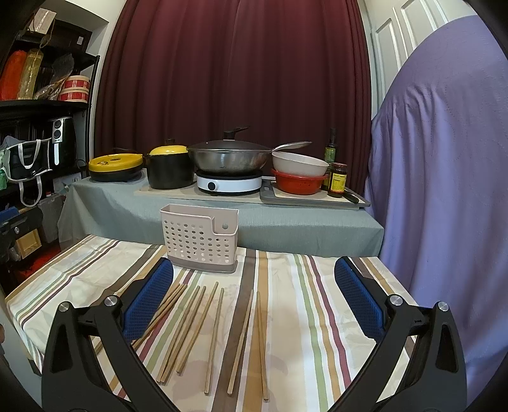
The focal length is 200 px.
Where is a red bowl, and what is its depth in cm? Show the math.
Location: (290, 183)
Endpoints: (275, 180), (320, 186)
Size in pixels = sqrt((320 - 275)^2 + (186 - 180)^2) = 45 px
True size ≈ 16.9 cm
Distance from the camera = focal length * true size / size in pixels = 200 * 16.9 / 45 = 75.1 cm
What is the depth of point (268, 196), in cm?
66.0
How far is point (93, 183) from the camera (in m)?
0.65
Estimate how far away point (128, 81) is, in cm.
89.1
